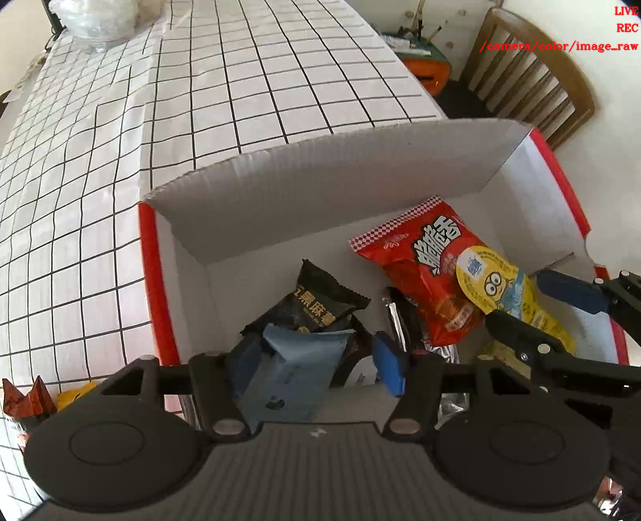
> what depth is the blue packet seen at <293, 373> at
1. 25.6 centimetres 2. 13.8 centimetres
2
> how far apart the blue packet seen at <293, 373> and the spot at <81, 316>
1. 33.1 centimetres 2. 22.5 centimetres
2
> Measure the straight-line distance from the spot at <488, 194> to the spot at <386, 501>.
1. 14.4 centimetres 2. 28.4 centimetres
2
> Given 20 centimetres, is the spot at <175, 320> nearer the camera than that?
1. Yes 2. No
1
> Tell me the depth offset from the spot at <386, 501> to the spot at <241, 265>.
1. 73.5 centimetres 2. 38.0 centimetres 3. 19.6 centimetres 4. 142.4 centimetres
3
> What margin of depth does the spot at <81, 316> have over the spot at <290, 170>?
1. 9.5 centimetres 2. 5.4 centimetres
2
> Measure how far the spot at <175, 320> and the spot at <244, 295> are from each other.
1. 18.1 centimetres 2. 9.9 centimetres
2
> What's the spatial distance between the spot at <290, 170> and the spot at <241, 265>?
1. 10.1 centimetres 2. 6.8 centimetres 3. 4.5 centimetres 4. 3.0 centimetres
1
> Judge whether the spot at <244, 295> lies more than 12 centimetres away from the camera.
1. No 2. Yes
2
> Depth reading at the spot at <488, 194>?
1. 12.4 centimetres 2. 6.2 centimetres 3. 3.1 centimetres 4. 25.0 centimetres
4
